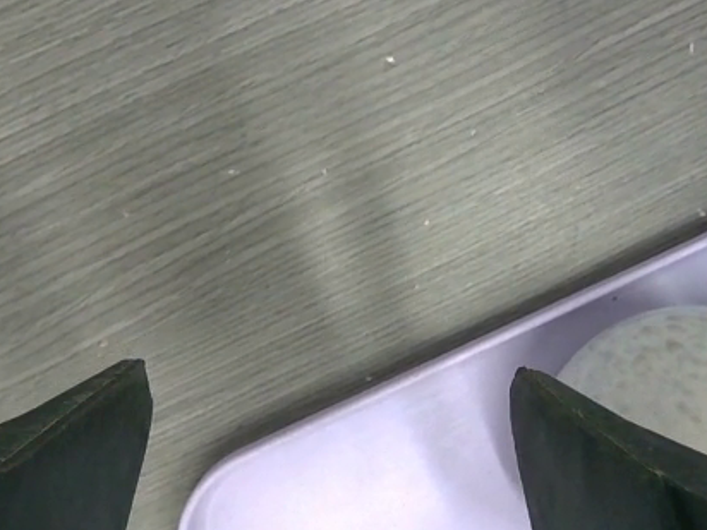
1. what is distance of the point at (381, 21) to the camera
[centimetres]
21.3 centimetres
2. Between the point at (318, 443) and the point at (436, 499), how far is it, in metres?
0.049 metres
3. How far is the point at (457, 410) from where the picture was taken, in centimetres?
23.3 centimetres
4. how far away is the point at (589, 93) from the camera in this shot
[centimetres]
22.6 centimetres
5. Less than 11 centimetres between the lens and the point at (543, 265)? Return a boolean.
False
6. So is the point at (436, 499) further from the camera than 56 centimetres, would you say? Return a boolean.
False
